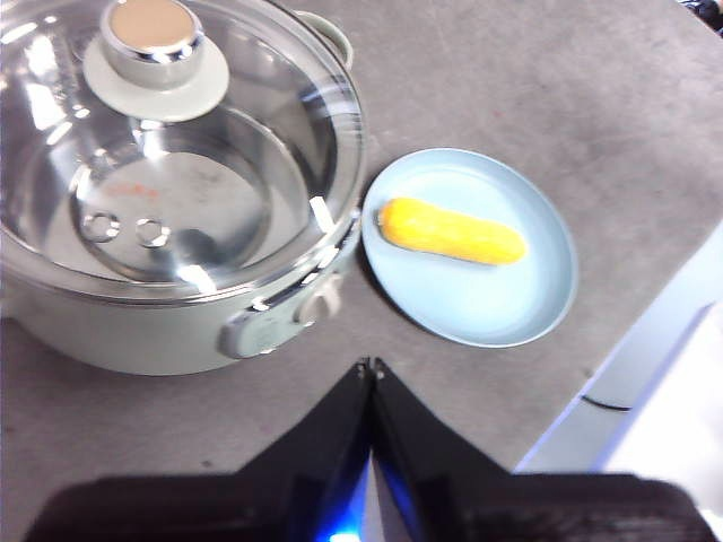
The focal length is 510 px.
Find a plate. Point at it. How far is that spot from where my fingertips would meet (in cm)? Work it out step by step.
Where the fingertips would meet: pixel (369, 375), depth ≈ 13.3 cm
Plate: pixel (472, 304), depth ≈ 44.8 cm
Forward = object depth - fingertip depth = 44.8 - 13.3 = 31.5 cm
Right of the fingertips ≈ 9.0 cm
Down from the fingertips ≈ 0.2 cm
Distance = √(forward² + right² + down²) = √(31.5² + 9.0² + 0.2²) = 32.8 cm
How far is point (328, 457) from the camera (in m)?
0.083
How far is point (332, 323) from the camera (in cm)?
41.5
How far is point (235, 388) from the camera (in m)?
0.374
